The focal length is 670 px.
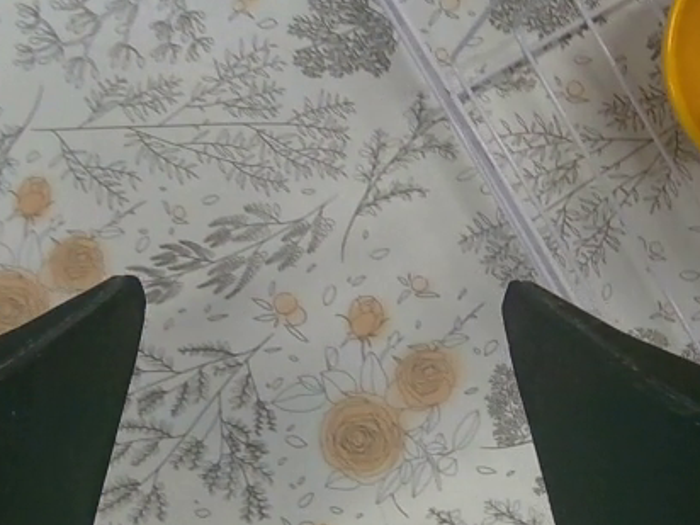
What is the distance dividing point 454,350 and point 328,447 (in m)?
0.075

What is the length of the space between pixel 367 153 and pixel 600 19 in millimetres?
127

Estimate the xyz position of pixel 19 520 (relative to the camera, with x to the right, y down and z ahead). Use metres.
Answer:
(-0.046, 0.036, 0.094)

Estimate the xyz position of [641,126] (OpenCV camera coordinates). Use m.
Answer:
(0.136, -0.064, 0.311)

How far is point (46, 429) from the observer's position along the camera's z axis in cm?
10.2

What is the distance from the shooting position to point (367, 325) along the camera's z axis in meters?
0.318

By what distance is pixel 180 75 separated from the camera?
1.038 feet

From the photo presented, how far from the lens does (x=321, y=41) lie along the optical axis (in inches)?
12.36

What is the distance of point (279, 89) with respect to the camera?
31.5 centimetres

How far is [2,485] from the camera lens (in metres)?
0.088

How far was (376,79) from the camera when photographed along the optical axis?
314 millimetres

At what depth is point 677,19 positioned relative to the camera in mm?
237

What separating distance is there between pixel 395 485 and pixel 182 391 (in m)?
0.110

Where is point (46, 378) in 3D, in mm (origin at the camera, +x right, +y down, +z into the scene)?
(-46, 17, 101)

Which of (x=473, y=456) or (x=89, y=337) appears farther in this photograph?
(x=473, y=456)

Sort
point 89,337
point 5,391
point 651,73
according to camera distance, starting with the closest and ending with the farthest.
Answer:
point 5,391, point 89,337, point 651,73

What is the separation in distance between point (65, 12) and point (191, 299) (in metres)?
0.156

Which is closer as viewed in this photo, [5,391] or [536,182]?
[5,391]

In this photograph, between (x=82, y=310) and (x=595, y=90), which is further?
(x=595, y=90)

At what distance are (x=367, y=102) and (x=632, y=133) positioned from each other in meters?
0.125

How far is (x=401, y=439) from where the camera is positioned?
0.319 meters

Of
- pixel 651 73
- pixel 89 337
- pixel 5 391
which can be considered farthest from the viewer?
pixel 651 73
